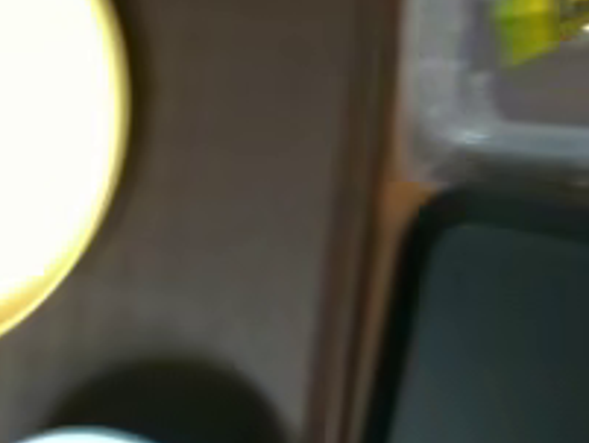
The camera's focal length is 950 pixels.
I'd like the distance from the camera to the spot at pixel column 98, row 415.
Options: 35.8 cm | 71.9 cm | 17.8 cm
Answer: 35.8 cm
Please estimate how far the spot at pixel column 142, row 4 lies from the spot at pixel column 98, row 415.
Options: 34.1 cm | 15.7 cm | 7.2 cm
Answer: 15.7 cm
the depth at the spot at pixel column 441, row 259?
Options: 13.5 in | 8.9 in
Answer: 13.5 in
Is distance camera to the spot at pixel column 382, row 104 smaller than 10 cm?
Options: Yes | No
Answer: No
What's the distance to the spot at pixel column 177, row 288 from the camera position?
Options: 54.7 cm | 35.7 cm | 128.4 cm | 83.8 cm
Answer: 35.7 cm
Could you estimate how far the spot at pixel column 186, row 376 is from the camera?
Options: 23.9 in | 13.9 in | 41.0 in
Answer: 13.9 in
